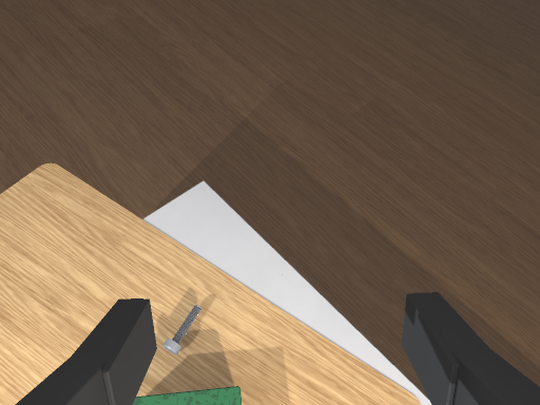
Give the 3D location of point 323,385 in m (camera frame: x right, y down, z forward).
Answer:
(0.060, 0.207, 0.409)

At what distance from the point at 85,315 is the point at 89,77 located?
133.6cm

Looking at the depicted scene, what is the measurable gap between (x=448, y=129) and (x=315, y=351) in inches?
62.24

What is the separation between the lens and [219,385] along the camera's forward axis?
39.0 cm

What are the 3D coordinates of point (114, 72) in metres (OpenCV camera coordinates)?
(-0.647, -0.542, 1.502)

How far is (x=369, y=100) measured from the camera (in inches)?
67.27

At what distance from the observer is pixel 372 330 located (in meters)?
1.086

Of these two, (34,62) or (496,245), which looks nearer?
(496,245)

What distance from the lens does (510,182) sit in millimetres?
1567

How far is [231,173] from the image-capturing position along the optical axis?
131.9 cm

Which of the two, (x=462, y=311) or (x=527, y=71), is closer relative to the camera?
(x=462, y=311)

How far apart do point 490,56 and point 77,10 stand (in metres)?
2.274

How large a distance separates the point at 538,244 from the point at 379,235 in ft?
2.175

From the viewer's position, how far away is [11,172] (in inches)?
45.67

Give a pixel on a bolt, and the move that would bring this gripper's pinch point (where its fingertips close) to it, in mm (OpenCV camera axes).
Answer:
[181, 331], offset (-101, 100, 269)

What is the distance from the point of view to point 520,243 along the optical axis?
1.385 meters

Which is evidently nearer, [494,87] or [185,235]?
[185,235]

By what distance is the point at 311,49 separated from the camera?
73.28 inches
